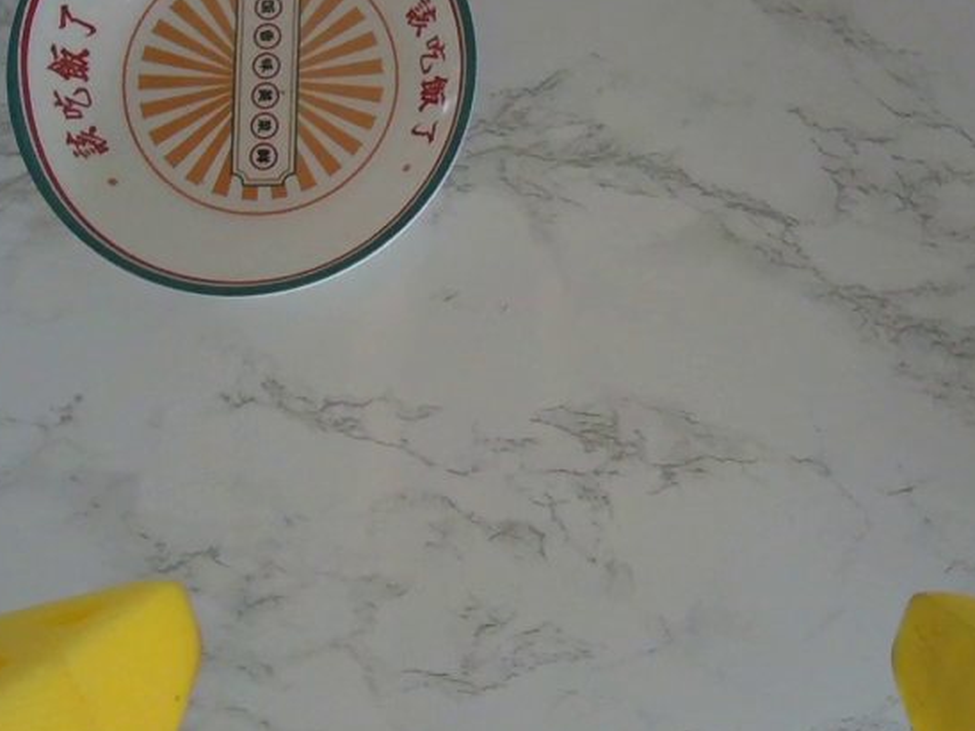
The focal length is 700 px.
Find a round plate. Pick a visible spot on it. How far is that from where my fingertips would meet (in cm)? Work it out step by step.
Where the fingertips would meet: at (547, 624), depth ≈ 9.5 cm
Round plate: at (241, 116), depth ≈ 31.6 cm
Forward = object depth - fingertip depth = 31.6 - 9.5 = 22.1 cm
Right of the fingertips ≈ -13.8 cm
Down from the fingertips ≈ -16.3 cm
Total distance = √(forward² + right² + down²) = √(22.1² + (-13.8)² + (-16.3)²) = 30.7 cm
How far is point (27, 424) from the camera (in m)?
0.308
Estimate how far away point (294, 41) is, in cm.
32.0
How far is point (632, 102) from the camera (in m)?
0.319
